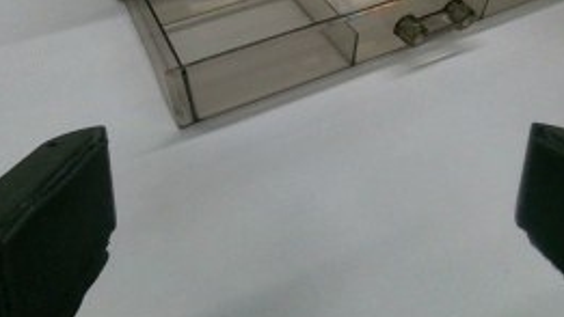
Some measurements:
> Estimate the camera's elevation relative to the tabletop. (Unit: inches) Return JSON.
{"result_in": 5.5}
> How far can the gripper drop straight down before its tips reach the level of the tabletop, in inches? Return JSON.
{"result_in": 2.0}
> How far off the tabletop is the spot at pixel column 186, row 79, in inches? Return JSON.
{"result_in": 1.0}
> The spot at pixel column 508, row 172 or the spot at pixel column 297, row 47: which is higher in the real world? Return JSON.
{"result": "spot at pixel column 297, row 47"}
